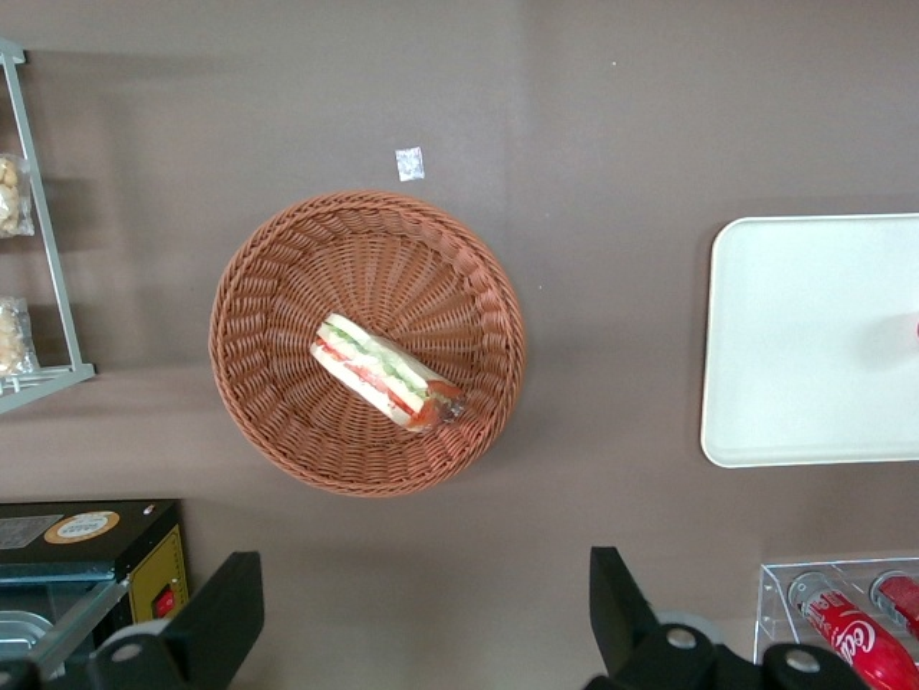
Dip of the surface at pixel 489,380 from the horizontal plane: 54°
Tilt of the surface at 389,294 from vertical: 89°
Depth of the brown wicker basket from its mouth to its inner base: 46 mm
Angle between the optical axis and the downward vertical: 11°
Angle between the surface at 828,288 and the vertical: 89°
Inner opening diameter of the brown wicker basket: 273 mm
